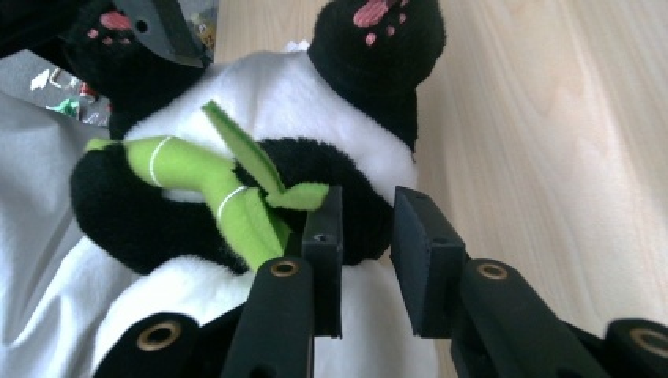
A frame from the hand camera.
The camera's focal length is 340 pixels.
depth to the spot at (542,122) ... 20.1 cm.
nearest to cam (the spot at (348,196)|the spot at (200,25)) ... The spot at (348,196).
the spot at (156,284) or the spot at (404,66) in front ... The spot at (156,284).
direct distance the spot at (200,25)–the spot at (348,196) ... 121.3 cm.
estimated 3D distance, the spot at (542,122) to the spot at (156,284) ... 21.4 cm.
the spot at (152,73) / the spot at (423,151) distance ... 15.4 cm.
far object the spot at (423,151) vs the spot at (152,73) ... The spot at (423,151).
